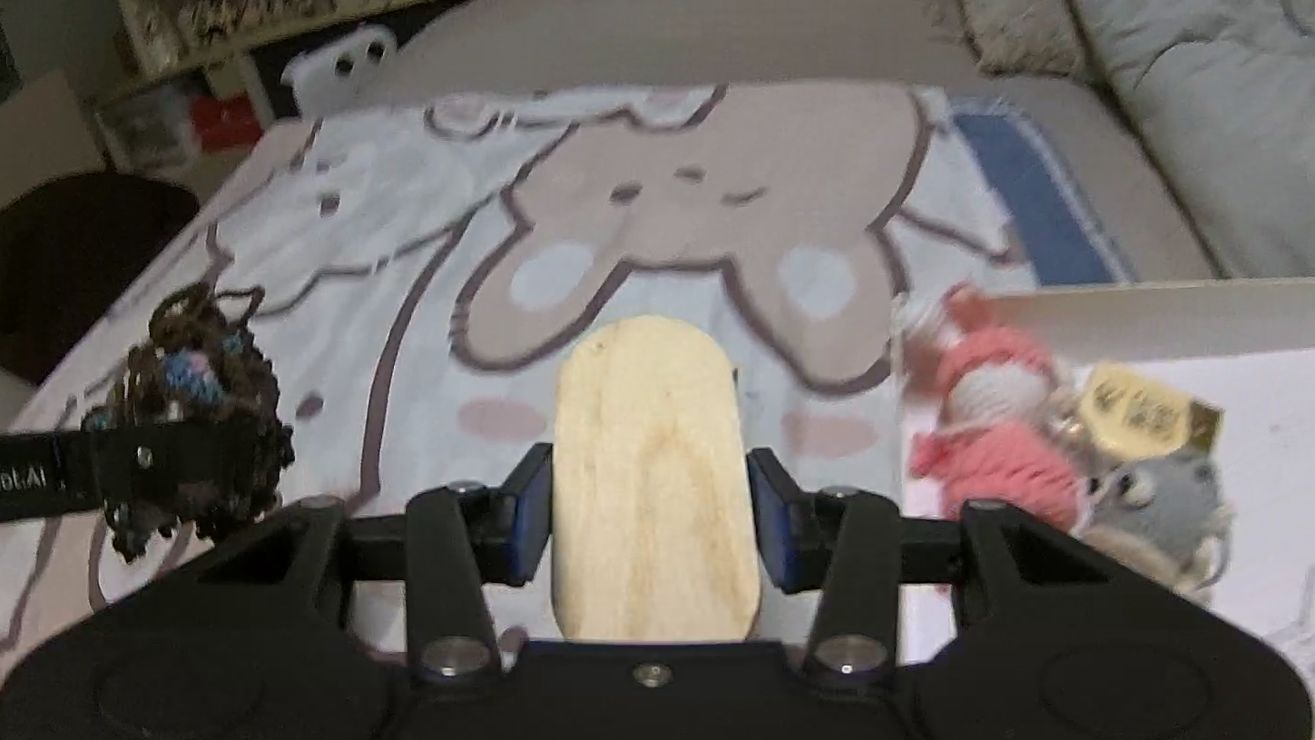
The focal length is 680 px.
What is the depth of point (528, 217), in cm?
47.9
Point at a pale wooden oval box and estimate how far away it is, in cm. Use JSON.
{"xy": [651, 482], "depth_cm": 12.3}
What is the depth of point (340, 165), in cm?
59.1
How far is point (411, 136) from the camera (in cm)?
60.9
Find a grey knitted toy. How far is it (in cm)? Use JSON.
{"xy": [1180, 496], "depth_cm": 18.6}
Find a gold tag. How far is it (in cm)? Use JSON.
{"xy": [1139, 414], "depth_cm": 24.1}
